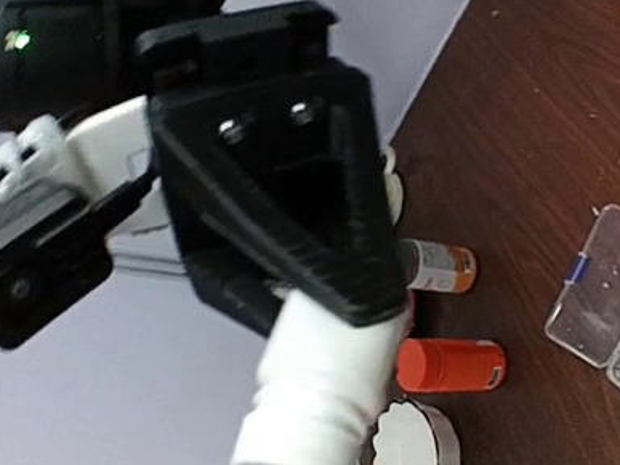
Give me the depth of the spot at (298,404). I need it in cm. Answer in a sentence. Its depth is about 10.6 centimetres.
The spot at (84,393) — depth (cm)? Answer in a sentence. Its depth is about 73.1 centimetres.
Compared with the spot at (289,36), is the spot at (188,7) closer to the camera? No.
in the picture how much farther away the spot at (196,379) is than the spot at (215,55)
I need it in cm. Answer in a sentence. The gap is 67.1 centimetres.
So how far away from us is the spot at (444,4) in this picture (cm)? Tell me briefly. Approximately 72.4 centimetres.
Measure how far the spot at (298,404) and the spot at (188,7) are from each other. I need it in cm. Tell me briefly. Roughly 20.3 centimetres in a straight line.
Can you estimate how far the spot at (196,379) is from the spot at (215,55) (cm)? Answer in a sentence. My estimate is 74.3 centimetres.
